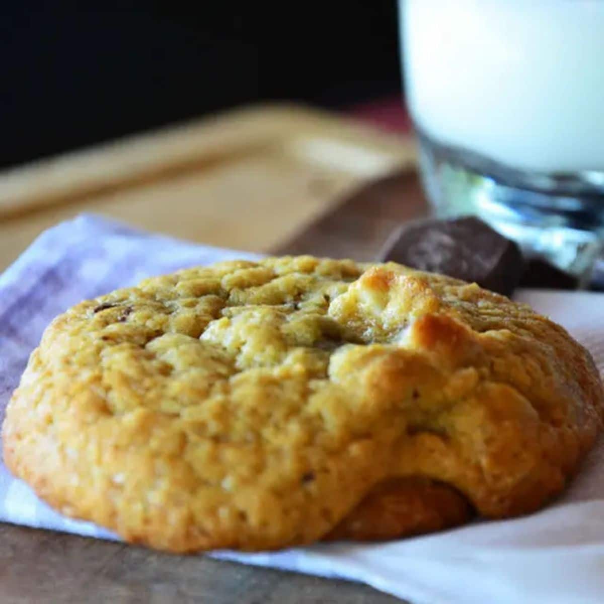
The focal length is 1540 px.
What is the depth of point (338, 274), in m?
0.262
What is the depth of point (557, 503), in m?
0.227
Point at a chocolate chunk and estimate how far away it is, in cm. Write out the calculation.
Pixel: (458, 251)
Endpoints: (390, 237), (522, 265)
Apparent span = √((522 - 390)² + (265 - 237)²) = 135 px
True span ≈ 2.6 cm
Depth = focal length · true span / apparent span = 1540 · 2.6 / 135 = 29.7 cm
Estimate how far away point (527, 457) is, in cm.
22.3
